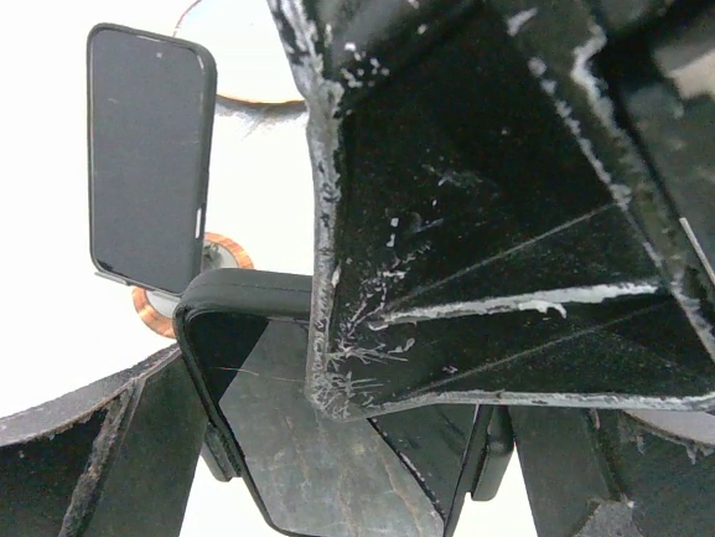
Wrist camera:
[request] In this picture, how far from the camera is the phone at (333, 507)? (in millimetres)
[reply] About 151 mm
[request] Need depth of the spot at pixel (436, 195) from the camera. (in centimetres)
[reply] About 6.4 cm
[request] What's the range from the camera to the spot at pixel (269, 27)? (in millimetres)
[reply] About 543 mm
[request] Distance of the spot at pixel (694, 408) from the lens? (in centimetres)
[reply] About 6.5 cm
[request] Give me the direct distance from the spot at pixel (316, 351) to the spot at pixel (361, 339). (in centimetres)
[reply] About 1.1 cm
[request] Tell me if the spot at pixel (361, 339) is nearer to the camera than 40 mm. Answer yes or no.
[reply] No
